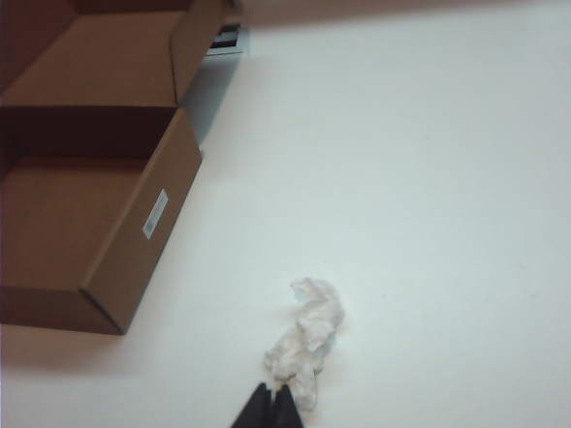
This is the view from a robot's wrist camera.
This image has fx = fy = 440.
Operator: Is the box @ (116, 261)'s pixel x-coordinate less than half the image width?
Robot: Yes.
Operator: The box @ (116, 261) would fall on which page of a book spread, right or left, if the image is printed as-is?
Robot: Left.
